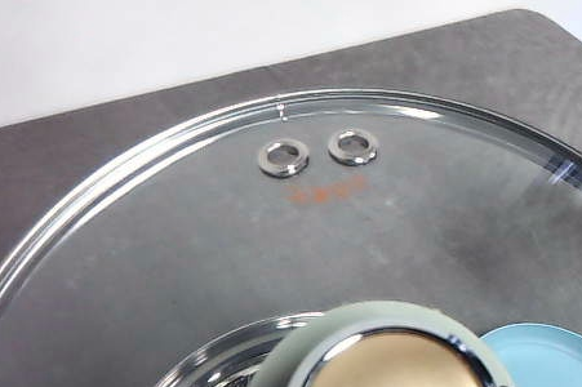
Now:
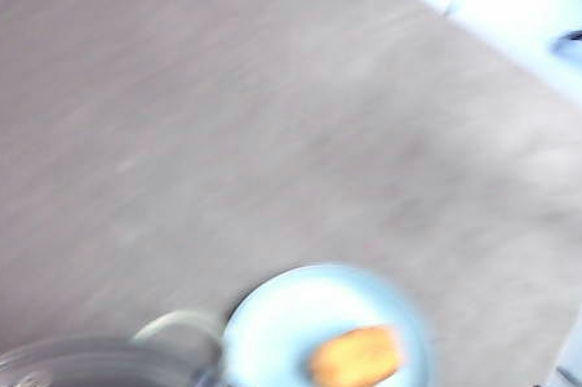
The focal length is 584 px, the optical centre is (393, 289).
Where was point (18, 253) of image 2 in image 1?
[286, 255]
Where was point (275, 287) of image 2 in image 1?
[501, 338]
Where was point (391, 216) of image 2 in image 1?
out of view
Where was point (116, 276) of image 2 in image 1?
[360, 294]
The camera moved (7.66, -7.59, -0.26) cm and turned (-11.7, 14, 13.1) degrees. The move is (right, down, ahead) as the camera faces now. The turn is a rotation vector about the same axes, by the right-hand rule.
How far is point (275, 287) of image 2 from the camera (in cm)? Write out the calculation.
Same point in image 1: (501, 338)
Lens distortion: small
Without the rotation = (501, 338) rotated by (11.7, -14, -13.1) degrees = (353, 210)
Parallax in x = 353 - 275 = 78 px
Pixels from centre = 353 - 393 = -40 px
Depth = (focal length * move right - pixels from centre * move ahead) / parallax = (584 * 7.66 - (-40) * (-0.26)) / 78 = (4473.44 - 10.4) / 78 = 4463.04 / 78 = 57.2 cm
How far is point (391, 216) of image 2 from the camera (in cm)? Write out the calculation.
Same point in image 1: out of view, so can't triangulate
Depth by eye ~ 68.0 cm
